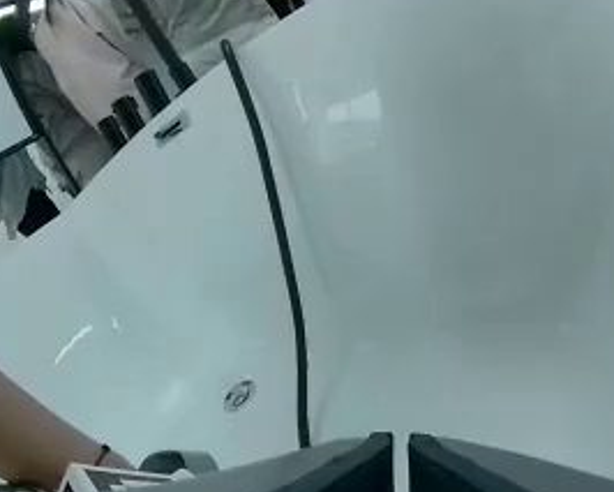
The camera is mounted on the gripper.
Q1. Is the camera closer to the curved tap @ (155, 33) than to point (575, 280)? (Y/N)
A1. N.

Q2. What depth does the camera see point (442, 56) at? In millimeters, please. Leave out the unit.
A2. 302

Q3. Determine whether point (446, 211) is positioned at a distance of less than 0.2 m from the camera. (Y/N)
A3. N.

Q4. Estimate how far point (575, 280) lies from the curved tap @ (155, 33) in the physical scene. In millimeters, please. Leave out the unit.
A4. 690

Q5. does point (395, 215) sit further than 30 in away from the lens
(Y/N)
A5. N.

